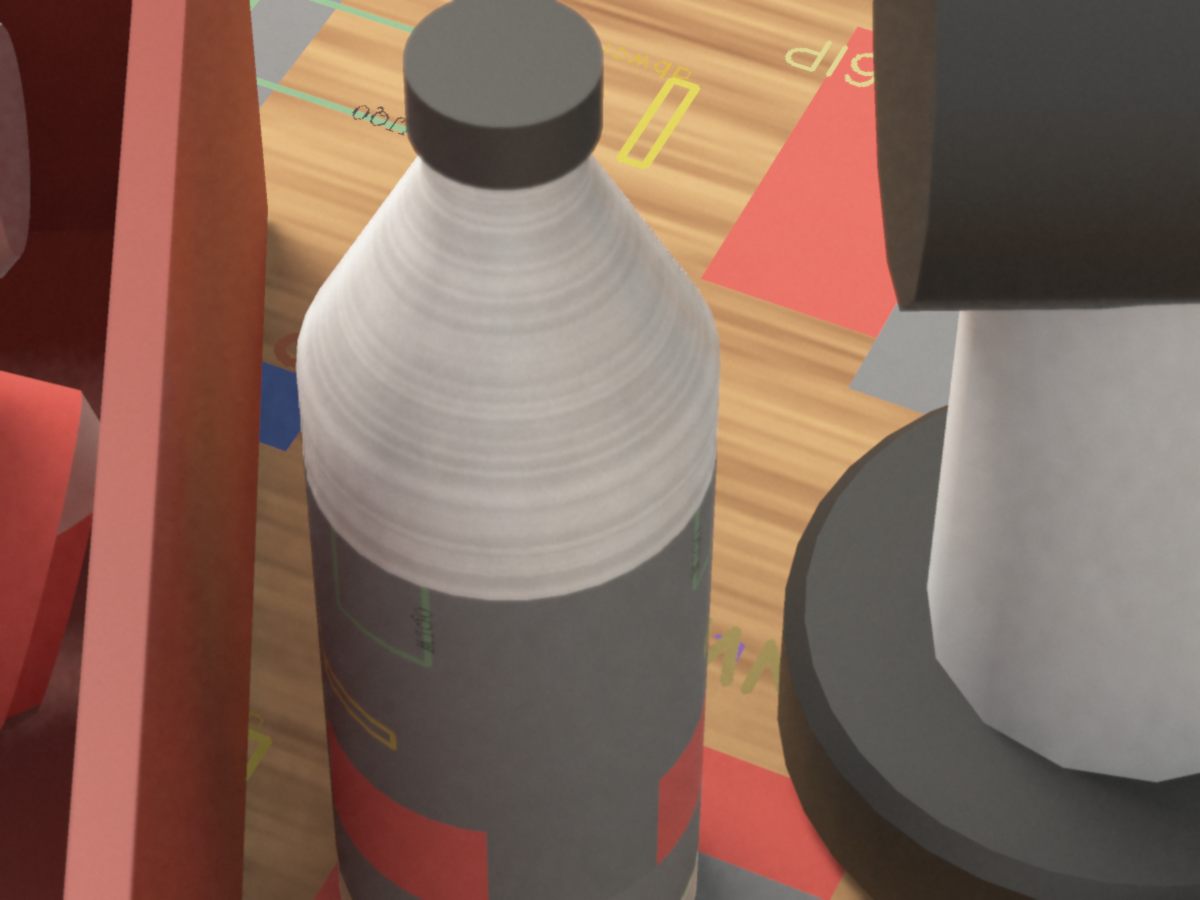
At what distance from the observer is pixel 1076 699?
0.659m

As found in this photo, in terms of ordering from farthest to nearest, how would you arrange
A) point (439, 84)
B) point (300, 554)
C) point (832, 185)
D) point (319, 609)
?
point (832, 185)
point (300, 554)
point (319, 609)
point (439, 84)

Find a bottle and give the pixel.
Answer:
[511,495]

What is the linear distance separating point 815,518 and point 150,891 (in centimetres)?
23.3

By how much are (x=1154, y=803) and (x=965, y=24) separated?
7.71 inches

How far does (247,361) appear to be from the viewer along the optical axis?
0.739 metres

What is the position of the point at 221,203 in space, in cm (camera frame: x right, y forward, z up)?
(-7.1, 67.8, 4.6)

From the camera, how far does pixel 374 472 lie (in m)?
0.570

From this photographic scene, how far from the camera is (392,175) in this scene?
827mm

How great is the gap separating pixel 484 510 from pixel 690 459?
37 millimetres

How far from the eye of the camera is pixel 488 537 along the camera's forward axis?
57.0cm

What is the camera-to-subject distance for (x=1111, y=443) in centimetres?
60.7

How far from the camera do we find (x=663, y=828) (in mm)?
651

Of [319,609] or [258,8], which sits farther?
[258,8]

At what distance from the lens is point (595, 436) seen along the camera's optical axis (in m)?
0.564

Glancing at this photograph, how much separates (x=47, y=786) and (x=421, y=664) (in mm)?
136

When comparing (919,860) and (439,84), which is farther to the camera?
(919,860)

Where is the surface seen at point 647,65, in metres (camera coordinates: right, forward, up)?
(0.011, 0.852, 0.091)
